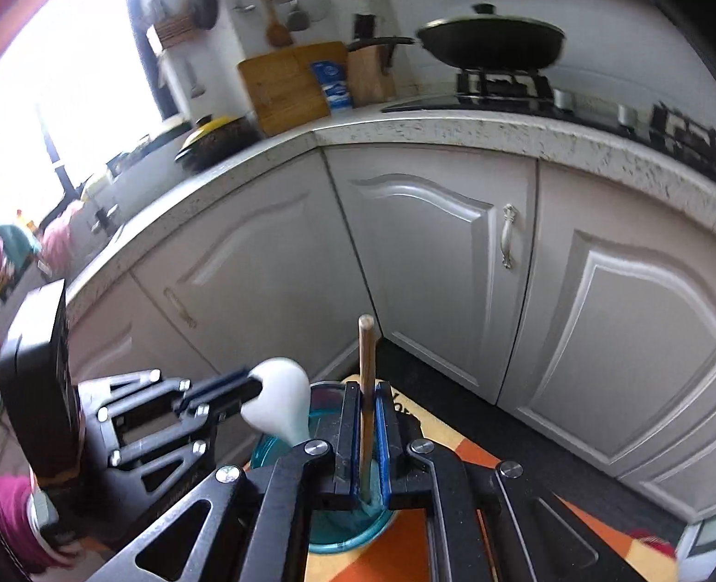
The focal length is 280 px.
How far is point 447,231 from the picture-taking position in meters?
0.476

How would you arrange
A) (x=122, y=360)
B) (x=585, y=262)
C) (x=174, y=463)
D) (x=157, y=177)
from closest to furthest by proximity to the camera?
(x=174, y=463) → (x=585, y=262) → (x=122, y=360) → (x=157, y=177)

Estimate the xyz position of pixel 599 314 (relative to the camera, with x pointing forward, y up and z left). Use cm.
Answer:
(30.9, -2.3, -35.9)

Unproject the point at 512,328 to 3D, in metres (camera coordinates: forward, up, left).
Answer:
(0.484, -0.067, -0.295)

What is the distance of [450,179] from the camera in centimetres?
39.9

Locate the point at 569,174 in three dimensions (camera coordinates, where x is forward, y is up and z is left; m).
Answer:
(0.249, 0.146, -0.249)

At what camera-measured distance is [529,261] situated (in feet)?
1.233

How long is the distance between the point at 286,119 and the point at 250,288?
0.538 meters

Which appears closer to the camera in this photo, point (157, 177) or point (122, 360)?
point (122, 360)

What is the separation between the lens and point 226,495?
0.169 feet

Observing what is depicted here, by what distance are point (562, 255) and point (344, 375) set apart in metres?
0.769

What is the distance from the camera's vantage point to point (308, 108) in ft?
2.472

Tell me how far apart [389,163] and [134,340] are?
1.952 ft

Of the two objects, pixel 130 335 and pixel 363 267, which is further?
pixel 363 267

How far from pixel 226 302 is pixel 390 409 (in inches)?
21.74

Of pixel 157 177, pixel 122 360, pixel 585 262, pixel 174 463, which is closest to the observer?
pixel 174 463

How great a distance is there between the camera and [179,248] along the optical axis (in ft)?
1.486

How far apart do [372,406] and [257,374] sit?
105mm

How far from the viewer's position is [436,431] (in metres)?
0.281

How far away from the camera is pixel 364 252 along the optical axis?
0.742m

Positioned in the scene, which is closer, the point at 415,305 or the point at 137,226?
the point at 137,226

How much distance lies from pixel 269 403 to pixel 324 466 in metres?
0.123

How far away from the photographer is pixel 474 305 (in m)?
0.534
